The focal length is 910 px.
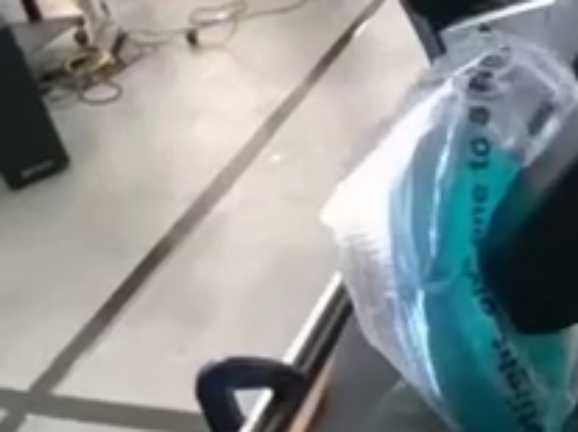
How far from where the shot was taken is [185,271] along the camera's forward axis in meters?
2.75

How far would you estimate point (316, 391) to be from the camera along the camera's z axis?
77.8cm

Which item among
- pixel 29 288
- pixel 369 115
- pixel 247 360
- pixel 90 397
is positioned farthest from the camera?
pixel 369 115

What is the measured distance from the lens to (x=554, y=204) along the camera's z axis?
87 mm

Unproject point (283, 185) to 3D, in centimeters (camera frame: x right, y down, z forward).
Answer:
(-0.7, -10.0, 304.0)

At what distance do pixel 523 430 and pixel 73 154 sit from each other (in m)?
3.75

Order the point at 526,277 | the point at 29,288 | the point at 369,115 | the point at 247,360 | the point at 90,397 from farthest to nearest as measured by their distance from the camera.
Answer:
the point at 369,115
the point at 29,288
the point at 90,397
the point at 247,360
the point at 526,277

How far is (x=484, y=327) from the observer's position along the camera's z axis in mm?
90

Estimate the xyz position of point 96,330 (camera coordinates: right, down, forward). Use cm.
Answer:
(-52.9, 32.3, 261.6)

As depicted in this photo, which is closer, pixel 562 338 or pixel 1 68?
pixel 562 338

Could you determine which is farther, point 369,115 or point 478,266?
point 369,115

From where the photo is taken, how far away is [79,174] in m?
3.56

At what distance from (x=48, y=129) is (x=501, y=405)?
3.63 m

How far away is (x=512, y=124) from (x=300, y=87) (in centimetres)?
364.0

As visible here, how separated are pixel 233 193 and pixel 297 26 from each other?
4.929 feet

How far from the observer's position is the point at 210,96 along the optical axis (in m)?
3.88

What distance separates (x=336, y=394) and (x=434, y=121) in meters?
0.69

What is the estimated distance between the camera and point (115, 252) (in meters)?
2.97

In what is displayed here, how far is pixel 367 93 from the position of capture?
349.7 cm

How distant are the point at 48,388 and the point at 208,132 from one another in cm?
142.8

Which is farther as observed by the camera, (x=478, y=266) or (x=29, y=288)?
(x=29, y=288)

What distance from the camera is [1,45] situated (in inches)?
134.73

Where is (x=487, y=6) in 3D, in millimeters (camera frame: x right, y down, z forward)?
(43, -45, 192)
